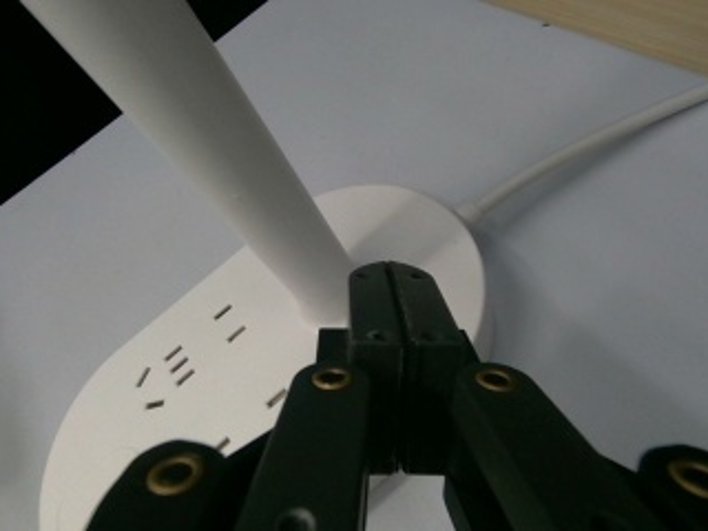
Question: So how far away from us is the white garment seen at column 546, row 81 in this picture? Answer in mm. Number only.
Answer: white garment not found

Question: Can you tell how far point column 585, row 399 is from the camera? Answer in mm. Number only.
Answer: 156

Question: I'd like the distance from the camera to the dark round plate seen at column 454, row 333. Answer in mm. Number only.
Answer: no dark round plate visible

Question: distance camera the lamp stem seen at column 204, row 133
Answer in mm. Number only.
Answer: 95

